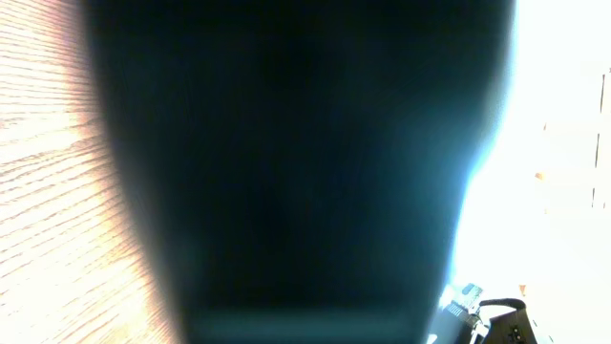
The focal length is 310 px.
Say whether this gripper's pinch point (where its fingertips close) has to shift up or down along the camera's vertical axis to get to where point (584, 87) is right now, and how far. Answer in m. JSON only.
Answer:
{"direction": "up", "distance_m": 0.254}

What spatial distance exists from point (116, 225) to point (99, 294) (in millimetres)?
56

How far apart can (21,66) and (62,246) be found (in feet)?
0.40

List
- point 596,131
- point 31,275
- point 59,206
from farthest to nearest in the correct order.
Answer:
point 596,131 → point 59,206 → point 31,275

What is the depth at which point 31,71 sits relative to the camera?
0.20 metres

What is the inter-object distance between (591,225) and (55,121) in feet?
3.78

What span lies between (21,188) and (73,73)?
0.10 meters

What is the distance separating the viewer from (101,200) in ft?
0.83

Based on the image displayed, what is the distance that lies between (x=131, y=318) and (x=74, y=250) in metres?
0.09

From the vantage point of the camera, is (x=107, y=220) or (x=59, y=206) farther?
(x=107, y=220)

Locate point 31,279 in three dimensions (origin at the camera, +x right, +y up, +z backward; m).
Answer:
(-0.175, -0.068, -0.196)

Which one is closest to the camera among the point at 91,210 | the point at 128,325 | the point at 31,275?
the point at 31,275

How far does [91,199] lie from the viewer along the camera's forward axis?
0.24 m

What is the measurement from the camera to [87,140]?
9.54 inches

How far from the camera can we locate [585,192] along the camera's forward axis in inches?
32.65

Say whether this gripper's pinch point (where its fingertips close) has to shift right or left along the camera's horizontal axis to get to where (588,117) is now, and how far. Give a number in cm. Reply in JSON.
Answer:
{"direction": "right", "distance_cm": 74.0}

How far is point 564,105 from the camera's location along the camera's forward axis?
2.652 ft

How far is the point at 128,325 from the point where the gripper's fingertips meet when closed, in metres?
0.26

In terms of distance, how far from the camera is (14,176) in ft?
0.62

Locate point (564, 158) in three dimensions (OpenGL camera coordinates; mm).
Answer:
(700, 39, -831)

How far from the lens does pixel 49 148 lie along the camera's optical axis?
211 millimetres

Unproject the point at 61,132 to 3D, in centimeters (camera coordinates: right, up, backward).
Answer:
(-17.7, 2.9, -22.1)

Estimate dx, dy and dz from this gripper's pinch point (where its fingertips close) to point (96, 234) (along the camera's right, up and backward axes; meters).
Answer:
(-0.166, -0.016, -0.149)

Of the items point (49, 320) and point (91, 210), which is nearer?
point (49, 320)

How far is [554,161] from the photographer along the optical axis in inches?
32.96

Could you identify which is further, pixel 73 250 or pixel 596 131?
pixel 596 131

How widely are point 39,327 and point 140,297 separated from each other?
9.3 centimetres
